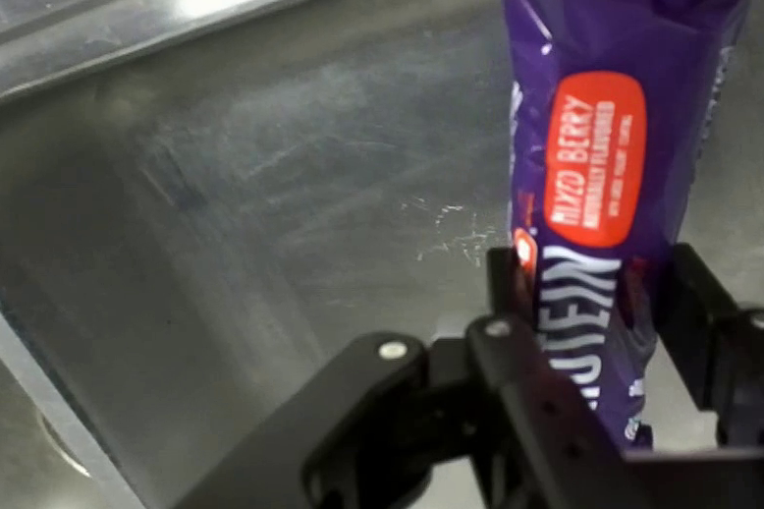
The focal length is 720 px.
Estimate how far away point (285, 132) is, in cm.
37.4
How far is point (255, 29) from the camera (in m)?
0.337
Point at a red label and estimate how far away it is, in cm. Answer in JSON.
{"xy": [595, 151], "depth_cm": 13.6}
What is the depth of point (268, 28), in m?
0.336
